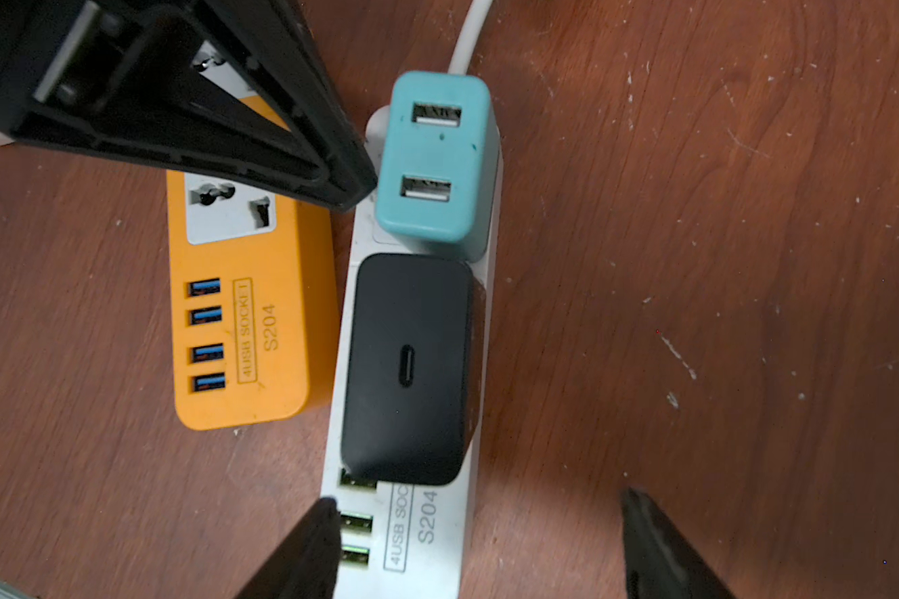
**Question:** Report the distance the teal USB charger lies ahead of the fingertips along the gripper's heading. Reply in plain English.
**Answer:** That'd be 5.5 cm.

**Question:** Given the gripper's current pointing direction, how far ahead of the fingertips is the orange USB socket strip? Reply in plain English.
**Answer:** Close to 7.9 cm.

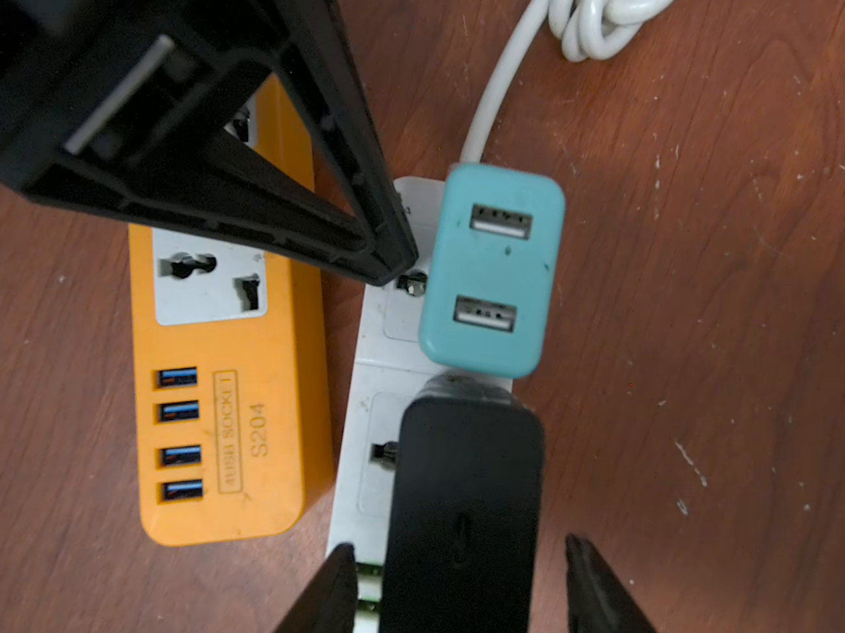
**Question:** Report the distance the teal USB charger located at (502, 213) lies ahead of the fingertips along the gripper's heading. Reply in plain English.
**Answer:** That'd be 3.0 cm.

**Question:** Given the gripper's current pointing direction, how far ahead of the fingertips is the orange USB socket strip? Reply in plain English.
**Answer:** Close to 4.9 cm.

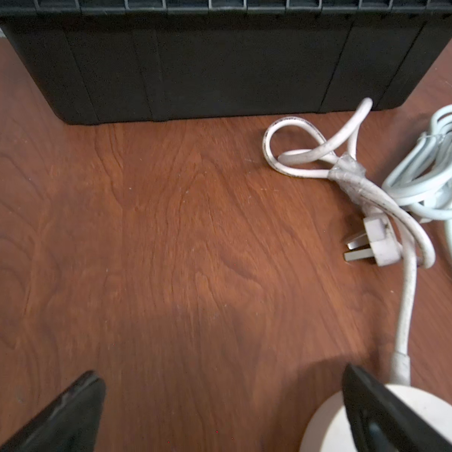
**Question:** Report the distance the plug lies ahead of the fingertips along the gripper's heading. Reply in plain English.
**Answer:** That'd be 9.6 cm.

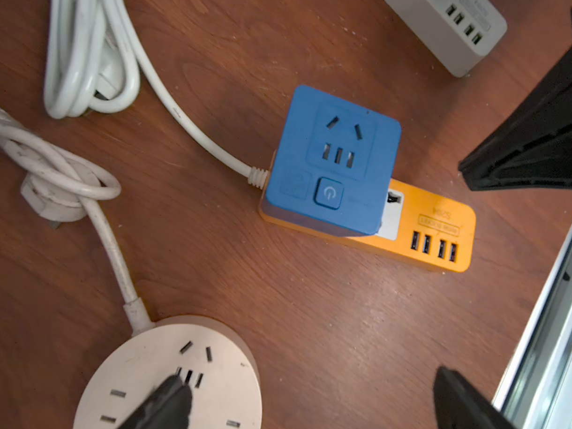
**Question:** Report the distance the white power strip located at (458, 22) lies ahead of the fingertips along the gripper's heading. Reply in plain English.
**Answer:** That'd be 24.0 cm.

